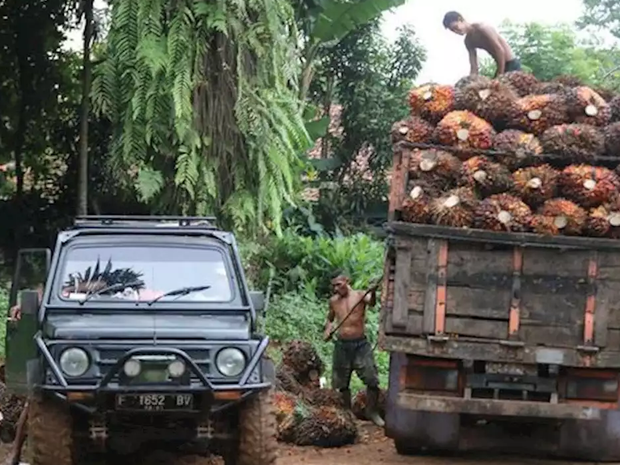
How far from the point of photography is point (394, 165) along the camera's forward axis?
9074mm

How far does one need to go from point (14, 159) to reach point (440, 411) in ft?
38.6

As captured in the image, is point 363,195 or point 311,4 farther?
point 363,195

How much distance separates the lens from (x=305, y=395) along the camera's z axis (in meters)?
10.7

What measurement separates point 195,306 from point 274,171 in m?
6.09

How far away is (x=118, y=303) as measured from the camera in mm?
7410

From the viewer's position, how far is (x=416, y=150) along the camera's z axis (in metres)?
9.09

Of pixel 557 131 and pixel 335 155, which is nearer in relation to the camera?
pixel 557 131

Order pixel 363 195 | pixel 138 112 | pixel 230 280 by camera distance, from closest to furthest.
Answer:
pixel 230 280
pixel 138 112
pixel 363 195

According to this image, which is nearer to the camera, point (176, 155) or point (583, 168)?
point (583, 168)

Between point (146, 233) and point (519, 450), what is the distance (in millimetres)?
3627

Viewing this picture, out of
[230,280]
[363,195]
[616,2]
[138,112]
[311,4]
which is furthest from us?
[616,2]

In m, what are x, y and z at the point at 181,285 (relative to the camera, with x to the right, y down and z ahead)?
(-0.85, 0.35, 7.67)

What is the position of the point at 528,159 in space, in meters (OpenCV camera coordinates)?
(1.70, -0.57, 8.92)

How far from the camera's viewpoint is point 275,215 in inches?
530

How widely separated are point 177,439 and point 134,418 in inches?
11.7

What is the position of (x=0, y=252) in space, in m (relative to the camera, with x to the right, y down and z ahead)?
(-4.79, 0.31, 17.95)

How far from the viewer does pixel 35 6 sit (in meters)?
17.8

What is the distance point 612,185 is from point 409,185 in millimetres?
1554

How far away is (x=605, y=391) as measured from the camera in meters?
8.54

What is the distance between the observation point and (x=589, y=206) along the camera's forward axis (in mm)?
8647

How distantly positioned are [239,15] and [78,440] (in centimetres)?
680

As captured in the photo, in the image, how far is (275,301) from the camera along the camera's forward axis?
53.3 ft
